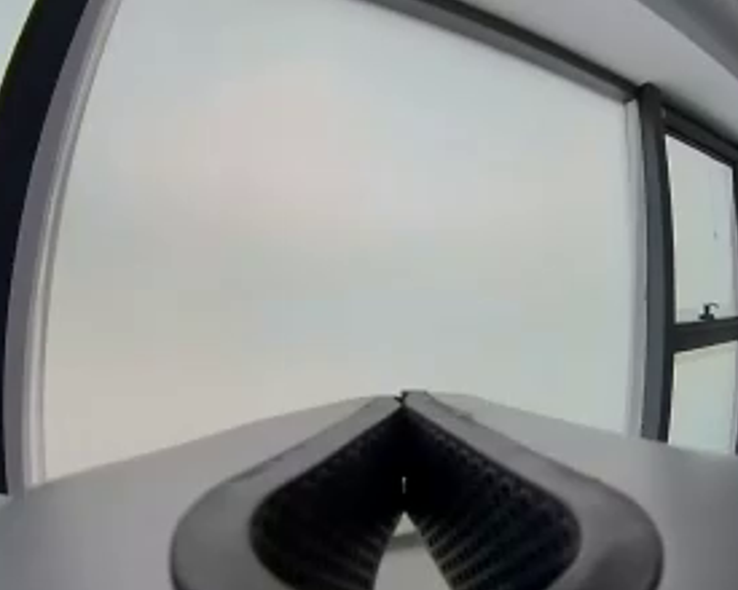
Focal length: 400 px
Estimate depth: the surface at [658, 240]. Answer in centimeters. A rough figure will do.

116

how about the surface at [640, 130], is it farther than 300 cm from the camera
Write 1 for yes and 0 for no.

0

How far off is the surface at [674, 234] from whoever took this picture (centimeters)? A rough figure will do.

125

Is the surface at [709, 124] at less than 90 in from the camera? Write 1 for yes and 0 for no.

1

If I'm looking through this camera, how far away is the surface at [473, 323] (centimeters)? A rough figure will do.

96

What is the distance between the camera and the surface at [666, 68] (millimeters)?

980

